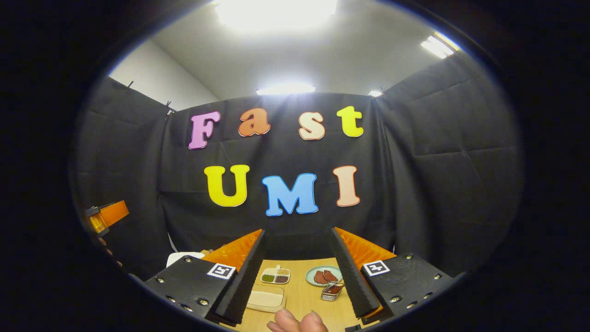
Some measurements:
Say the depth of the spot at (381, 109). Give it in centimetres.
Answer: 90.4
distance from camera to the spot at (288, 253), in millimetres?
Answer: 839
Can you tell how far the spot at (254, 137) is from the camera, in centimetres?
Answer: 91.5
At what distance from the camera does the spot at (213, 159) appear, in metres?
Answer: 0.862
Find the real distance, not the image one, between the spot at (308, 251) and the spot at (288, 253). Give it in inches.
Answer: 5.2
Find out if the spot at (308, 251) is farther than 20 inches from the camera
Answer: yes
